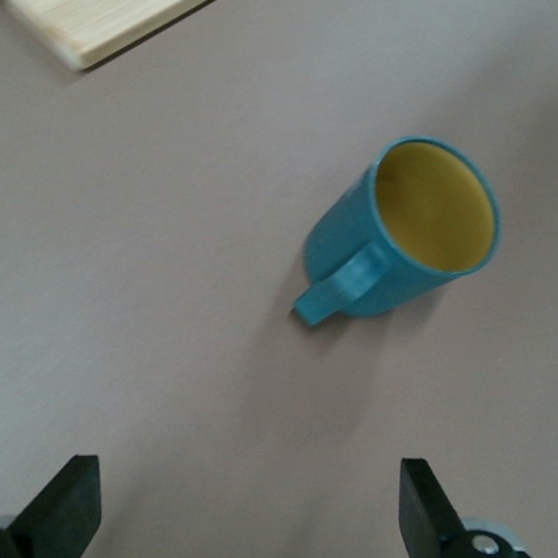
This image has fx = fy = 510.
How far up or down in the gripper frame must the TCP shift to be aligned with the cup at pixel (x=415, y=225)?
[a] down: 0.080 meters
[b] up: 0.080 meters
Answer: b
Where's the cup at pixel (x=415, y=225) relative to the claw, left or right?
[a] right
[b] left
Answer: a
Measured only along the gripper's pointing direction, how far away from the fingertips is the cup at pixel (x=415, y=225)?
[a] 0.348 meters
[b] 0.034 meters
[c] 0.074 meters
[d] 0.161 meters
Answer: d
